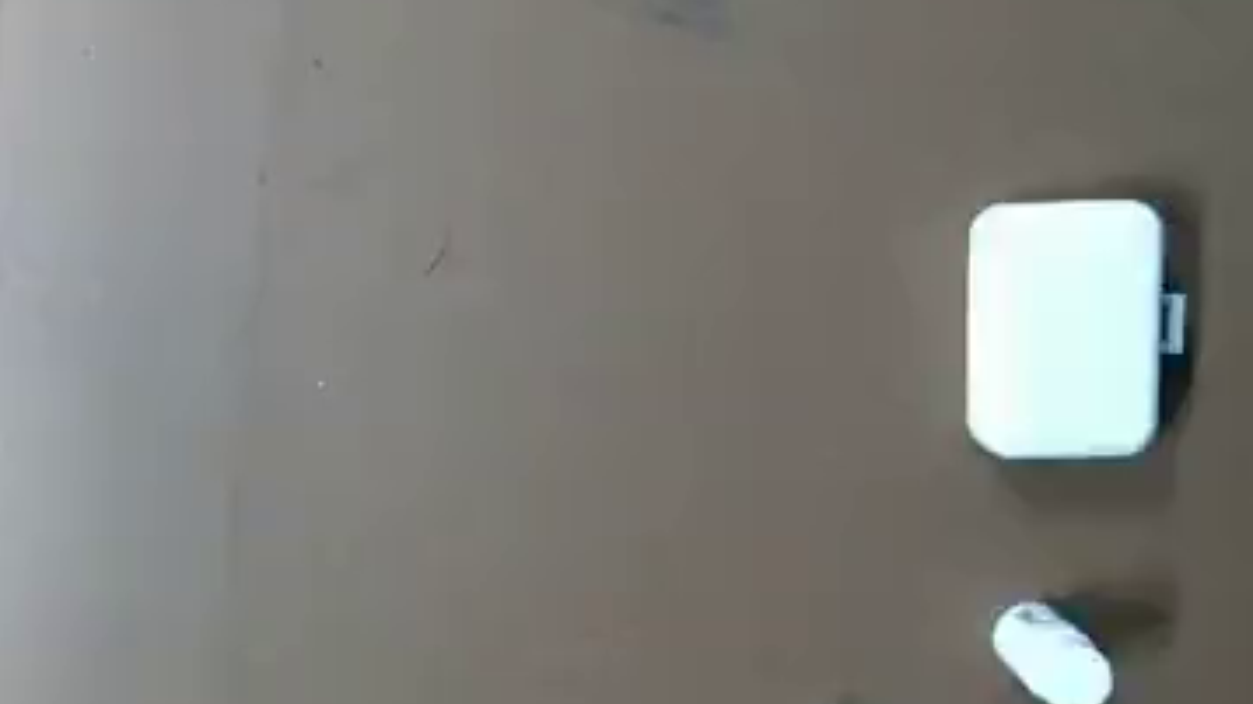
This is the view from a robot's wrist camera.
the small white box at (x=1069, y=278) width (real): 8.1 cm
lens-to-small white box at (x=1069, y=278) distance: 56.3 cm
